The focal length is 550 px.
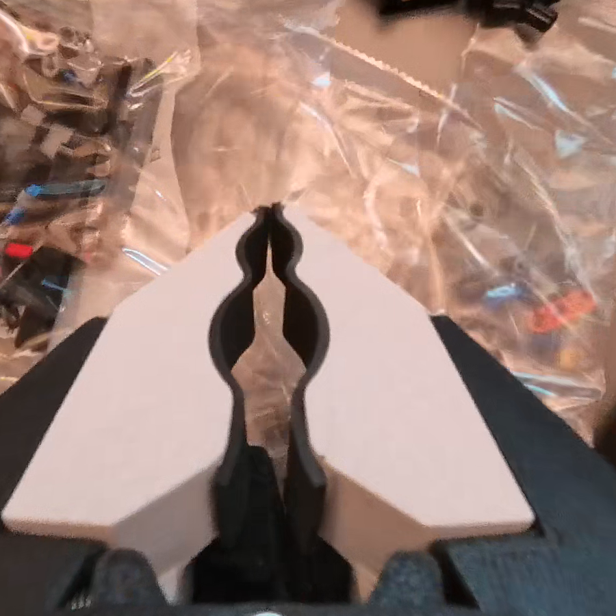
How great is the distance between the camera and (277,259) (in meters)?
0.126

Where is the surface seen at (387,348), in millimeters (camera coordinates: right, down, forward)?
(12, 6, 90)

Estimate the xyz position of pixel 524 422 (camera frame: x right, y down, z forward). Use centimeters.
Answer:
(2.9, 1.5, 7.9)

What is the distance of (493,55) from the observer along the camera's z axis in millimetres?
199

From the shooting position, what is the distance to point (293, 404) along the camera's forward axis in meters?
0.080

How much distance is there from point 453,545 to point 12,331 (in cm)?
16.6

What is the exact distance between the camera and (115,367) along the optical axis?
0.083 m

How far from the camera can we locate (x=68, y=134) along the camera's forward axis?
18.2 cm

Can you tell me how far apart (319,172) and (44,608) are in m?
0.158

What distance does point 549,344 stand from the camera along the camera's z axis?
7.46 inches

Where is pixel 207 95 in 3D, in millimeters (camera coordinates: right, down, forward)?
(-37, -76, 189)

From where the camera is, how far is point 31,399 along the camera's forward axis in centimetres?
7.8

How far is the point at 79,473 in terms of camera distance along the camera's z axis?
2.71 inches

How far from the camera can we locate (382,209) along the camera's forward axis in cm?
19.0
